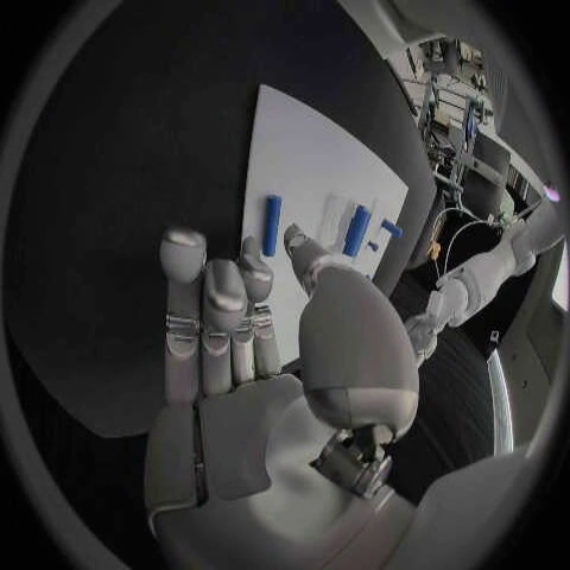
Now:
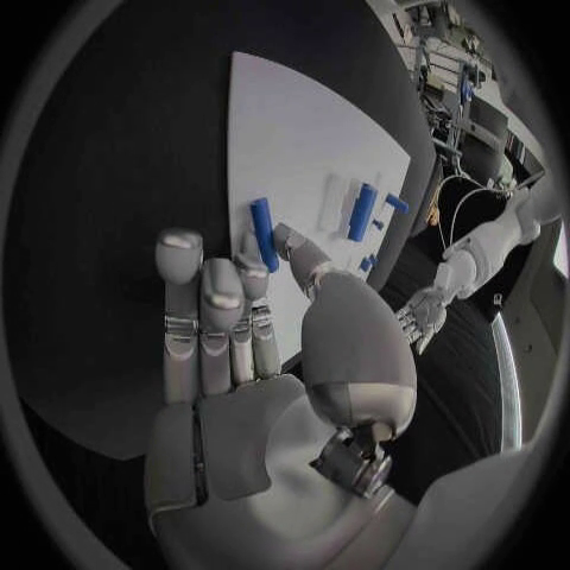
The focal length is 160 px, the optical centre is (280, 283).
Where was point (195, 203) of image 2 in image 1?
[218, 197]
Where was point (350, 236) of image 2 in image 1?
[346, 252]
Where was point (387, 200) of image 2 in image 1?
[383, 225]
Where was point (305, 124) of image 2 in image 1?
[312, 149]
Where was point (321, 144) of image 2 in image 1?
[324, 167]
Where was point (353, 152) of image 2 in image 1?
[352, 177]
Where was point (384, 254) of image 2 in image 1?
[381, 278]
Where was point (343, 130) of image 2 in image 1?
[345, 157]
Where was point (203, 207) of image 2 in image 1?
[225, 201]
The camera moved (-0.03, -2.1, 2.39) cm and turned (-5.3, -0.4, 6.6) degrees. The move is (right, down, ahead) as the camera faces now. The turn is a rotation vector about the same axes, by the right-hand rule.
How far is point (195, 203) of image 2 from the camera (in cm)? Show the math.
Match in image 1: (218, 197)
Lens distortion: too large to triangulate
Depth ≈ 10.2 cm
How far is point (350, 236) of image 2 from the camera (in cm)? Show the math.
Match in image 1: (346, 252)
Lens distortion: too large to triangulate
Depth ≈ 20.2 cm
